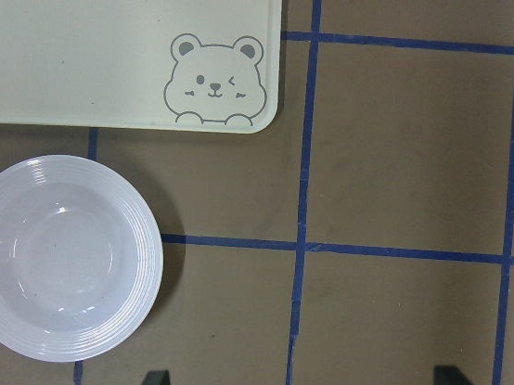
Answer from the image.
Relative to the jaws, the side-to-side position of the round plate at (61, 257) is 249 mm left.
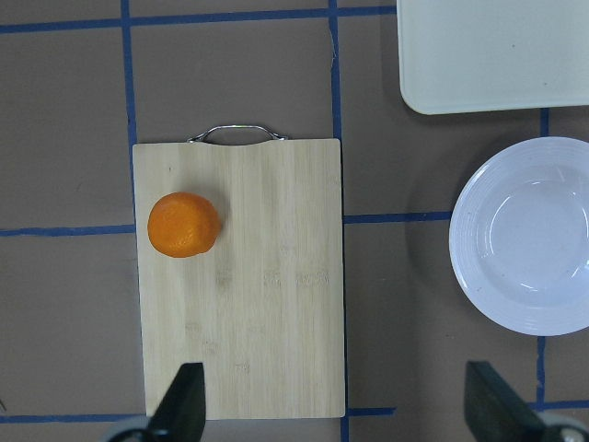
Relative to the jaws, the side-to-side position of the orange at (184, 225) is 129 mm left.
